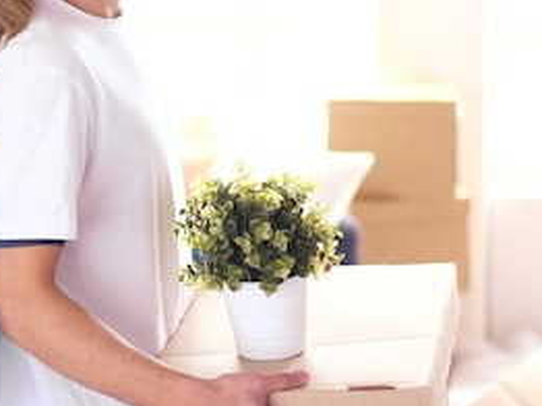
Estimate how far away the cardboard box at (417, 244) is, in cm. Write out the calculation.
Opposite edges: (350, 209), (470, 209)
True size ≈ 34.5 cm
Size in pixels = 470 - 350 = 120 px
Focal length ≈ 2010 px
Depth = focal length · true size / size in pixels = 2010 · 34.5 / 120 = 577.9 cm
